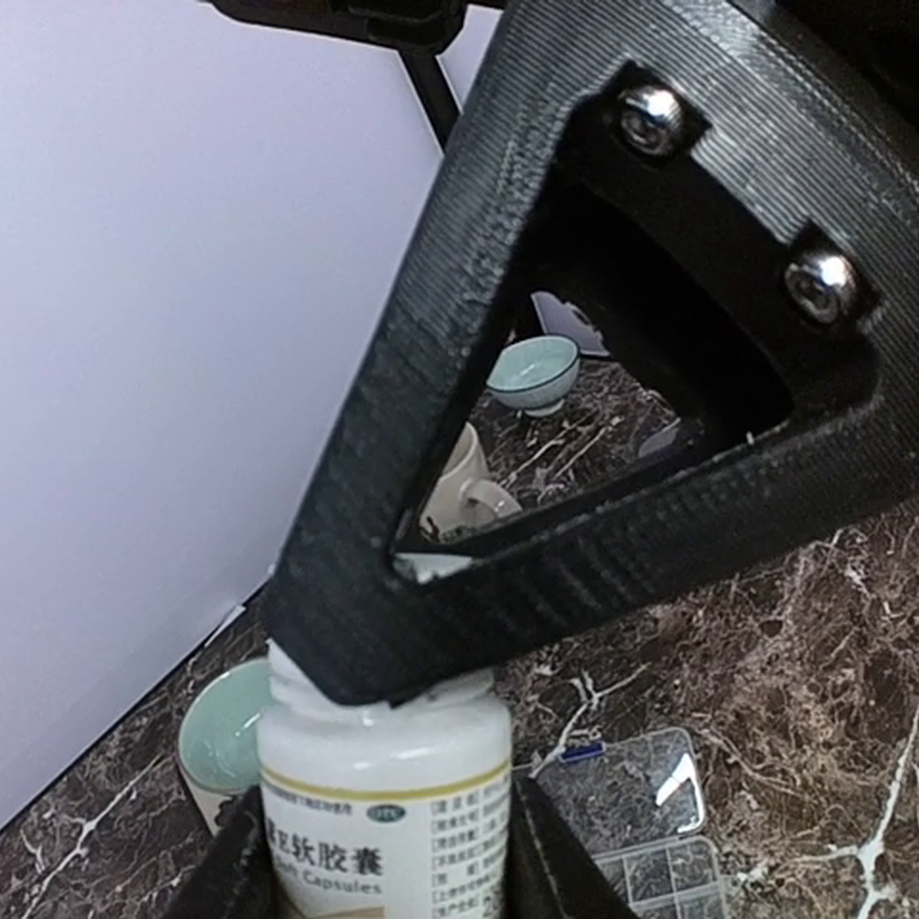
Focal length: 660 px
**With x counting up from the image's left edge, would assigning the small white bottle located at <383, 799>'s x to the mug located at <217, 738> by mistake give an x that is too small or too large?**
too large

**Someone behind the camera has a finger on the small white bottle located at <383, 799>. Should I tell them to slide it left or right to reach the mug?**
left

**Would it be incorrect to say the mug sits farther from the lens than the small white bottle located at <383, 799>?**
no

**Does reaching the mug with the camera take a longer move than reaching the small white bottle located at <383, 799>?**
yes

